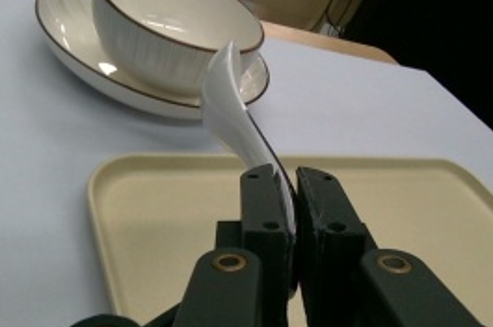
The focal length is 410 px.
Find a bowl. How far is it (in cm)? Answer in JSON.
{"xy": [168, 19], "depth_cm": 30.8}
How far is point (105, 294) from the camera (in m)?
0.18
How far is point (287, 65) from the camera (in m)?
0.45
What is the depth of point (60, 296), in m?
0.18
